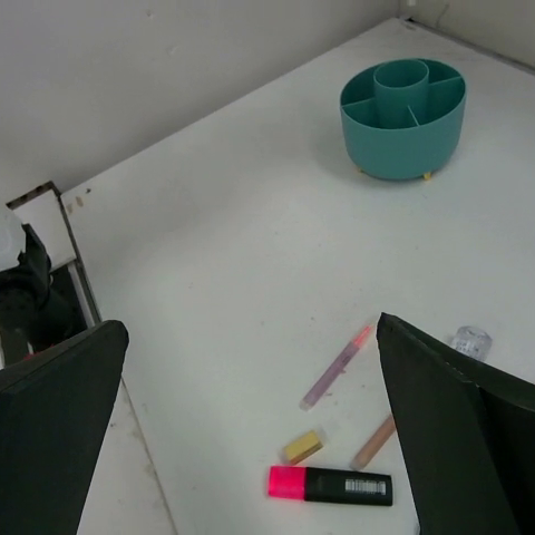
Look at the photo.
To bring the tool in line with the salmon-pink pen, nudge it right.
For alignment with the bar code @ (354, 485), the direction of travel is right.
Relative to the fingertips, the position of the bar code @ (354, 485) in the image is lower.
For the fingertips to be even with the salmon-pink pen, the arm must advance 143 millimetres.
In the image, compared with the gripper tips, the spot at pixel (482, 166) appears higher.
